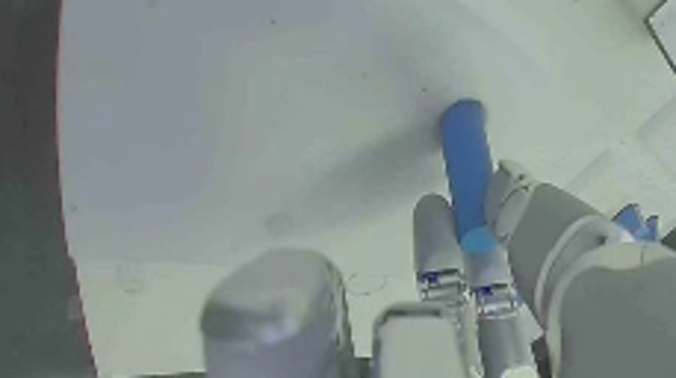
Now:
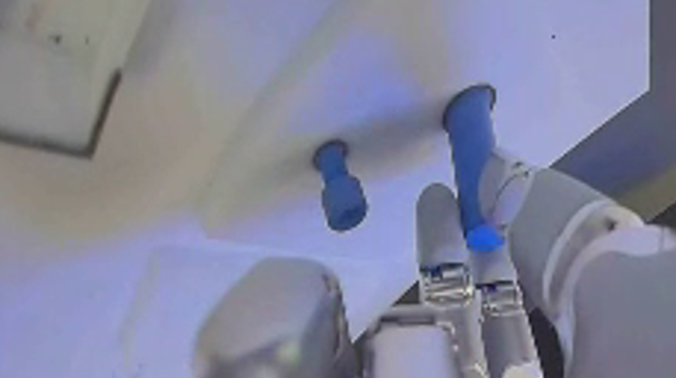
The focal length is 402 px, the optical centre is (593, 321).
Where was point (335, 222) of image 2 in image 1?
out of view
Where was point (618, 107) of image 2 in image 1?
out of view
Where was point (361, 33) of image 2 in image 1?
out of view
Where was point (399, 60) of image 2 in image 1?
out of view
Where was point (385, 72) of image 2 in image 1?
out of view
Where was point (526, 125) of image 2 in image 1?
out of view
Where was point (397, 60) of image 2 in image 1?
out of view
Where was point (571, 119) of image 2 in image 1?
out of view
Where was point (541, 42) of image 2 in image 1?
out of view
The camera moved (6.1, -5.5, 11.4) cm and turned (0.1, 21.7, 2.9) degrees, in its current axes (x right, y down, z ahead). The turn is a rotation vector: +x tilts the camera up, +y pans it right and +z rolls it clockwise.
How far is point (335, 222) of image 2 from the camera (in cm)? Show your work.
Match in image 1: out of view, so can't triangulate
Depth ~ 10.3 cm
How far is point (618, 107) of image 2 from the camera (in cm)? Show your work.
Match in image 1: out of view, so can't triangulate
Depth ~ 23.2 cm
